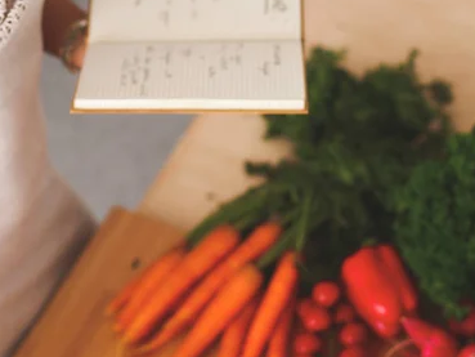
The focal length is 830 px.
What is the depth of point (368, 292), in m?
1.002
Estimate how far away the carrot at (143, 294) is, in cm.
105.9
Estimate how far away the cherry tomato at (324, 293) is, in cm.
102.5
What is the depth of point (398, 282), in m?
1.018
